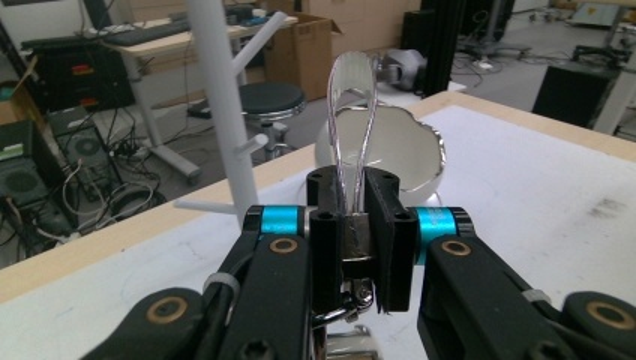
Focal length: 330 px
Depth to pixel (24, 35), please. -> 2287 millimetres
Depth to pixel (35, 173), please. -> 1157 millimetres
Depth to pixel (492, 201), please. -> 388 millimetres
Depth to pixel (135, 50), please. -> 1126 millimetres
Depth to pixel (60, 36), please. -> 2168 millimetres
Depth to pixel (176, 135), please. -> 2036 millimetres
